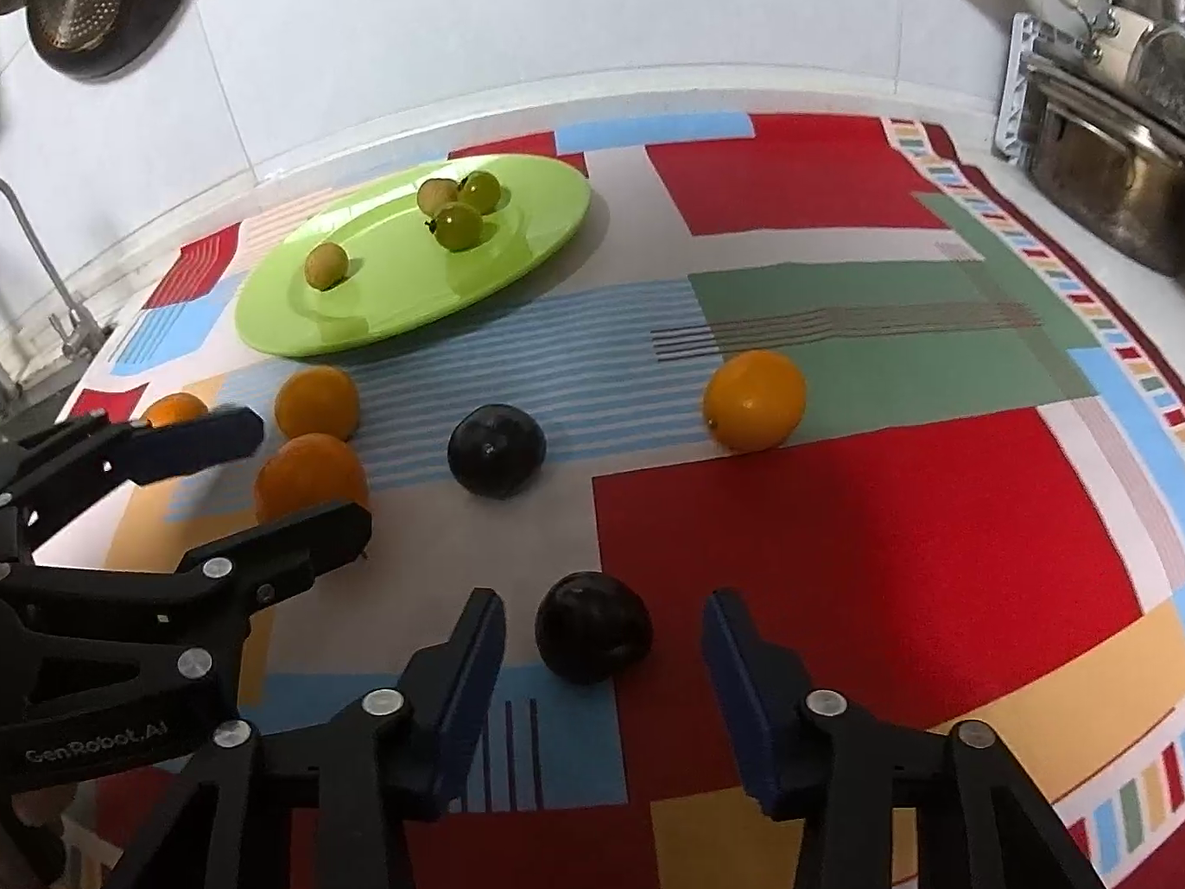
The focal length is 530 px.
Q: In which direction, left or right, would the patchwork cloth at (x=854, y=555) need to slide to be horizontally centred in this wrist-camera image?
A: Left.
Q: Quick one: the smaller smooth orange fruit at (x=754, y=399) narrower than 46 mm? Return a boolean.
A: True
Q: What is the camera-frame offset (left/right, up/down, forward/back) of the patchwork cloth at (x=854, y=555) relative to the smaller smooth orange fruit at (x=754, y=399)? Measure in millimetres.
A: Right 29 mm, then down 46 mm, then back 10 mm.
